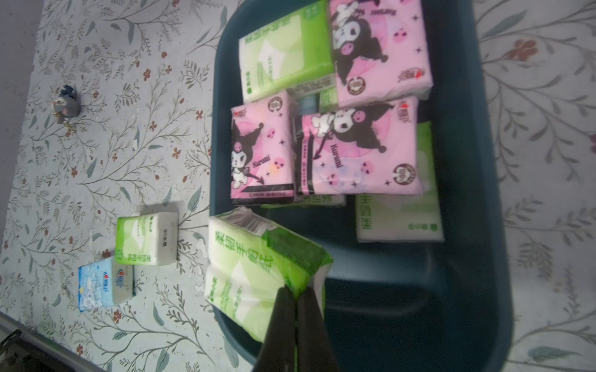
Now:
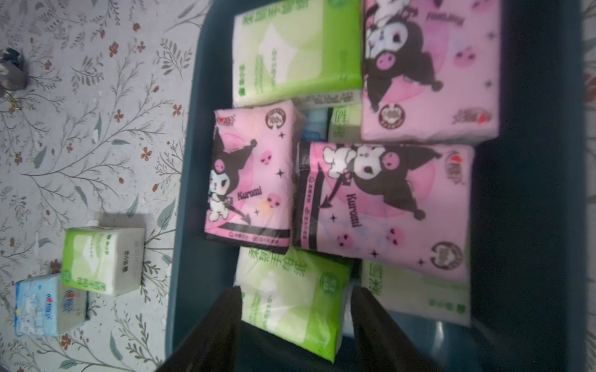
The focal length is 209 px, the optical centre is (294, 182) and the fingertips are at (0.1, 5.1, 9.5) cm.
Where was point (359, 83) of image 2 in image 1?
[332, 67]
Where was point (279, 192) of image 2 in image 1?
[282, 156]
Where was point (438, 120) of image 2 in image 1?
[388, 81]
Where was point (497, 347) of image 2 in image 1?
[462, 249]
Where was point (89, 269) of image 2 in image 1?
[137, 246]
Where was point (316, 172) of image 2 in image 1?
[308, 136]
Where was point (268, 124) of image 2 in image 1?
[270, 109]
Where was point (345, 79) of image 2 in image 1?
[321, 67]
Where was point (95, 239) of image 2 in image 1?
[141, 221]
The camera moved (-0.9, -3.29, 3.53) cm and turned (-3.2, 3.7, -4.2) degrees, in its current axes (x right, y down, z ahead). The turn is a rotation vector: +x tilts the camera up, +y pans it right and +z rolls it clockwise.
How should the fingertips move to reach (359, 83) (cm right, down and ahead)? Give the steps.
In image 1: (332, 67)
Lens distortion: small
Corrected for the turn = (332, 67) rotated by (3.2, -3.7, 4.2) degrees = (328, 55)
Disparity in x = 328 − 359 = -31 px
Pixels from centre = 328 − 294 = 34 px
Depth = (focal length × move right − pixels from centre × move ahead) ÷ disparity = (209 × (-0.9) − 34 × 3.53) ÷ (-31) = (-188.1 − 120.02) ÷ (-31) = -308.12 ÷ (-31) = 9.9 cm
Right of the camera ≈ 3.1 cm
Down from the camera ≈ -4.4 cm
Offset = (right, down, depth) − fingertips = (3.1, -4.4, 9.9) − (0.1, 5.1, 9.5) = (3.0, -9.5, 0.4) cm
Between the fingers? no
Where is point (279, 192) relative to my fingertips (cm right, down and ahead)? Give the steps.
In image 1: (282, 156)
Lens distortion: small
Corrected for the turn = (282, 156) rotated by (3.2, -3.7, 4.2) degrees = (271, 143)
Disparity in y = 143 − 192 = -49 px
Pixels from centre = 143 − 182 = -39 px
Depth = (focal length × move down − pixels from centre × move ahead) ÷ disparity = (209 × (-3.29) − (-39) × 3.53) ÷ (-49) = (-687.61 − (-137.67)) ÷ (-49) = -549.94 ÷ (-49) = 11.2 cm
Right of the camera = (x − centre x) × depth ÷ focal length = (279 − 294) × 11.2 ÷ 209 = -0.8 cm
Down from the camera = (y − centre y) × depth ÷ focal length = (192 − 182) × 11.2 ÷ 209 = 0.5 cm
Offset = (right, down, depth) − fingertips = (-0.8, 0.5, 11.2) − (0.1, 5.1, 9.5) = (-0.9, -4.6, 1.7) cm
Between the fingers? no
